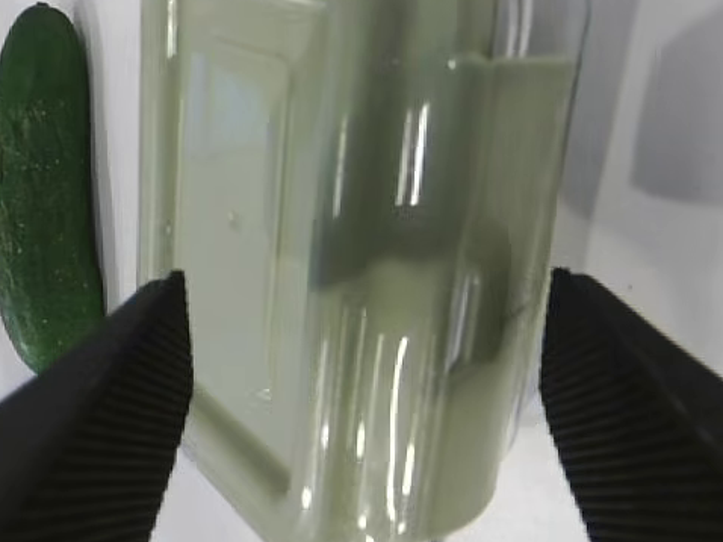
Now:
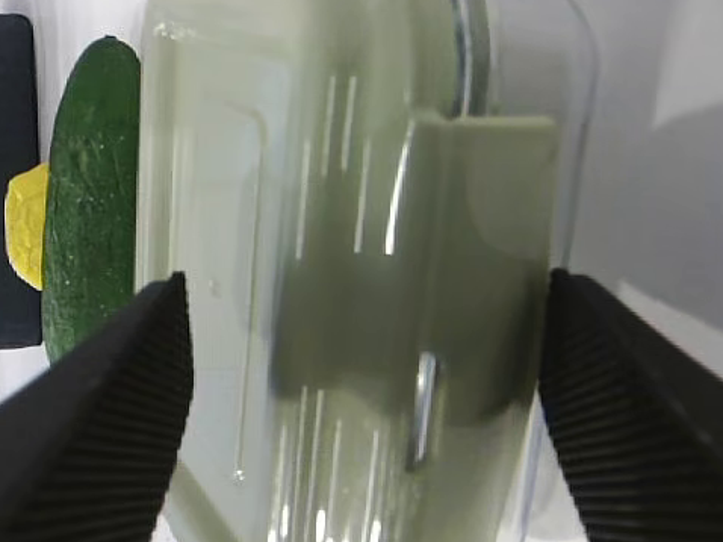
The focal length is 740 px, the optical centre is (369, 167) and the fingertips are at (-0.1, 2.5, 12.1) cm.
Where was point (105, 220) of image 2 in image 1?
[52, 186]
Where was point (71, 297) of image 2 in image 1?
[25, 265]
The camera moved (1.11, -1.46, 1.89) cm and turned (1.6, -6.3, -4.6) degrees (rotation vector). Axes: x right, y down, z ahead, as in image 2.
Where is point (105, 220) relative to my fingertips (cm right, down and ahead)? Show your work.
Match in image 1: (52, 186)
Lens distortion: small
Without the rotation = (52, 186) rotated by (-1.6, 6.3, 4.6) degrees = (143, 184)
Parallax in x = 143 − 105 = 38 px
Pixels from centre = 143 − 369 = -226 px
Depth = (focal length × move right − pixels from centre × move ahead) / parallax = (740 × 1.11 − (-226) × 1.89) / 38 = (821.4 − (-427.14)) / 38 = 1248.54 / 38 = 32.9 cm
Right of the camera = (x − centre x) × depth / focal length = (105 − 369) × 32.9 / 740 = -11.7 cm
Down from the camera = (y − centre y) × depth / focal length = (220 − 167) × 32.9 / 740 = 2.4 cm
Offset = (right, down, depth) − fingertips = (-11.7, 2.4, 32.9) − (-0.1, 2.5, 12.1) = (-11.6, -0.1, 20.8) cm
Would closing now pinch that exact spot? no
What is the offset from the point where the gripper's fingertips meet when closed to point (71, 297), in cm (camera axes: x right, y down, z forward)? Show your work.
Match in image 1: (25, 265)
Lens distortion: small
Without the rotation = (25, 265) rotated by (-1.6, 6.3, 4.6) degrees = (111, 258)
Parallax in x = 111 − 71 = 40 px
Pixels from centre = 111 − 369 = -258 px
Depth = (focal length × move right − pixels from centre × move ahead) / parallax = (740 × 1.11 − (-258) × 1.89) / 40 = (821.4 − (-487.62)) / 40 = 1309.02 / 40 = 32.7 cm
Right of the camera = (x − centre x) × depth / focal length = (71 − 369) × 32.7 / 740 = -13.2 cm
Down from the camera = (y − centre y) × depth / focal length = (297 − 167) × 32.7 / 740 = 5.7 cm
Offset = (right, down, depth) − fingertips = (-13.2, 5.7, 32.7) − (-0.1, 2.5, 12.1) = (-13.1, 3.2, 20.6) cm
Would closing now pinch that exact spot? no
